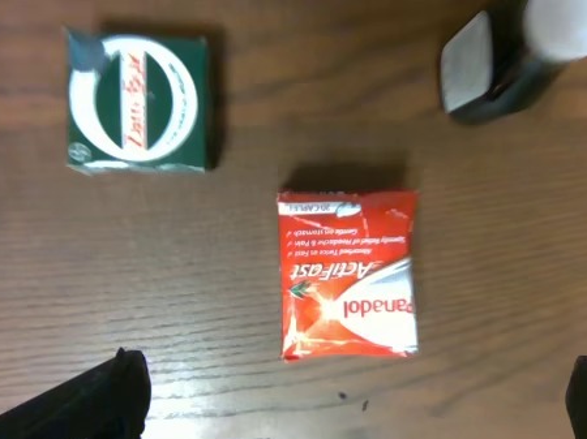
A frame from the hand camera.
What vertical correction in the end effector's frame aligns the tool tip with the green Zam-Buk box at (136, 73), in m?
up by 0.058 metres

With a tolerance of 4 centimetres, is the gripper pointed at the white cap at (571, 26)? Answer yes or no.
no

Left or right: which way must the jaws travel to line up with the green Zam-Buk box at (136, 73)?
left

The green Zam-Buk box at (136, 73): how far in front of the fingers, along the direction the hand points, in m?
about 0.133 metres

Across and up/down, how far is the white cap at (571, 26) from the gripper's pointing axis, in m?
right by 0.070 metres, up by 0.076 metres

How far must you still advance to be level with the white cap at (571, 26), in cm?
about 8.3 centimetres

